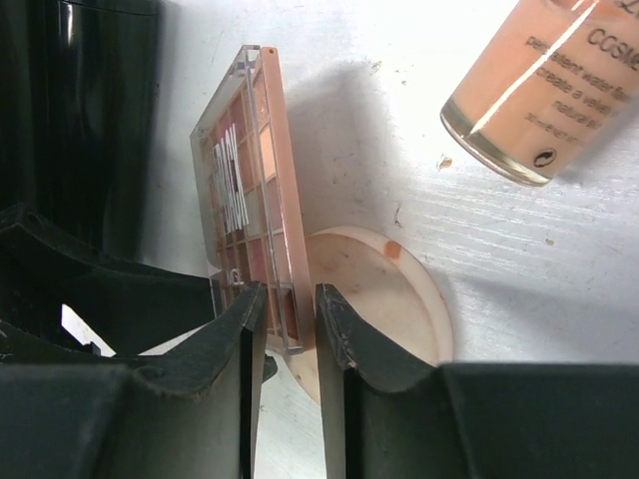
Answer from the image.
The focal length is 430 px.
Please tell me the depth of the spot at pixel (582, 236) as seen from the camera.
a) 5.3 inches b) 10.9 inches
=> a) 5.3 inches
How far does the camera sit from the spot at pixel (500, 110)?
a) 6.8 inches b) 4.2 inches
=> b) 4.2 inches
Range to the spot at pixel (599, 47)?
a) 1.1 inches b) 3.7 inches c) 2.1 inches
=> b) 3.7 inches
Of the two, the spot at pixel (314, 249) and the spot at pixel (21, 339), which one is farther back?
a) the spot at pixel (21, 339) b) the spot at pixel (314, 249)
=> b) the spot at pixel (314, 249)
